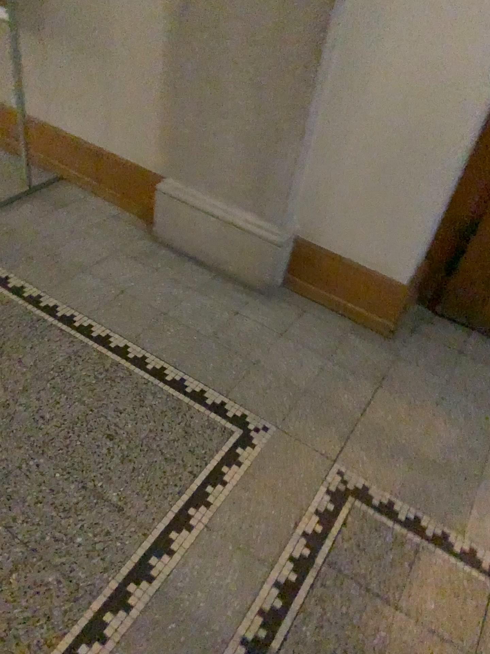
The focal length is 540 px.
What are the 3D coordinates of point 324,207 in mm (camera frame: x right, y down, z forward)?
(306, -432, 2064)

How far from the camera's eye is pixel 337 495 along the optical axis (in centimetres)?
155

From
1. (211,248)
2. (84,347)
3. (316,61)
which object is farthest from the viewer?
(211,248)

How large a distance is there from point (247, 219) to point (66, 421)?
101cm

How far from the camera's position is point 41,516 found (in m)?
1.36

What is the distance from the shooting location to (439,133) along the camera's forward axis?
1722 millimetres

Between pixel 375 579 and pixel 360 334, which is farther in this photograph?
pixel 360 334

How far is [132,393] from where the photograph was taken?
1.71m

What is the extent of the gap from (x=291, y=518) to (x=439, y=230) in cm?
127

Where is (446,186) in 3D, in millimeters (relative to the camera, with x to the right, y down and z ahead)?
(737, -486, 1965)

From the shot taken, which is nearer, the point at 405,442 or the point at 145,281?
the point at 405,442

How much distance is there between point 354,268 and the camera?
2111 millimetres

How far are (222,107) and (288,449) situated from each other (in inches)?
47.9

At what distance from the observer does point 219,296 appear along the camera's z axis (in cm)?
218

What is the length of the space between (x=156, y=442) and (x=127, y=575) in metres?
0.40

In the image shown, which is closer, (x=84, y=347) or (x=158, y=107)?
(x=84, y=347)

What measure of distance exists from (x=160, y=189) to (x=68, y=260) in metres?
0.48

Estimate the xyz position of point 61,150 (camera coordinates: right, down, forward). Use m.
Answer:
(-0.88, -0.81, 2.59)

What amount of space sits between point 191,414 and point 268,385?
0.97ft

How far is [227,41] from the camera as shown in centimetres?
182

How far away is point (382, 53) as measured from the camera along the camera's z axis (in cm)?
169

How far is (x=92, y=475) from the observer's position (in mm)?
1473

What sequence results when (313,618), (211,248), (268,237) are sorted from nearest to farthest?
(313,618)
(268,237)
(211,248)
